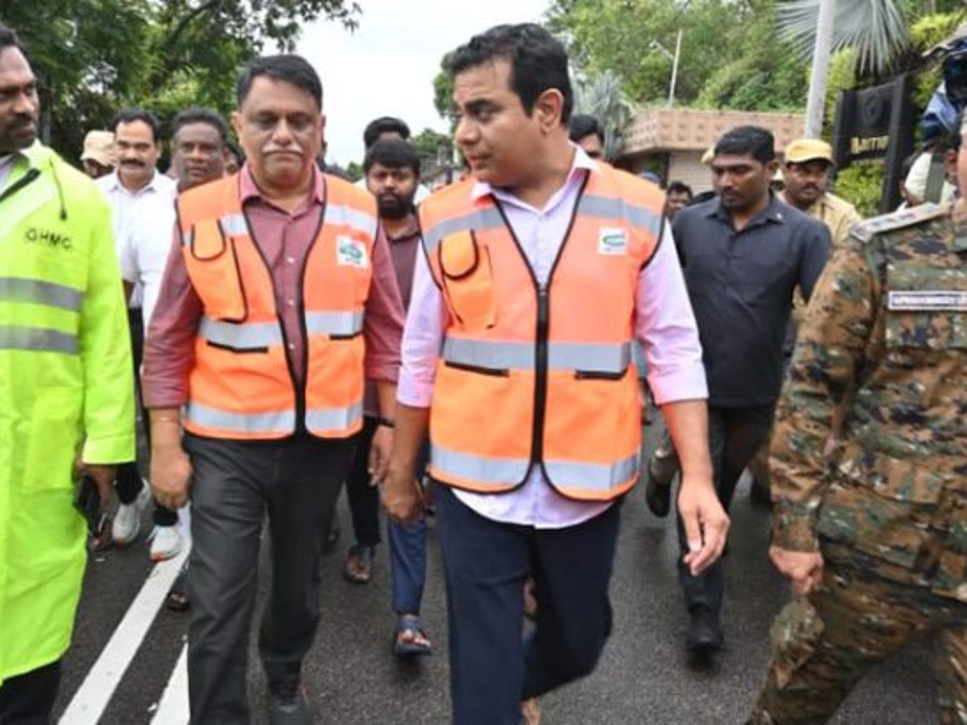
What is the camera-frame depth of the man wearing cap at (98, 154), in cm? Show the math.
Opposite edges: (97, 129), (97, 179)
True span across the line of sight ≈ 36.7 cm
Span in the image = 179 - 129 = 50 px
Focal length ≈ 830 px
Distance from the camera = focal length × true span / span in the image = 830 × 36.7 / 50 = 609.2 cm
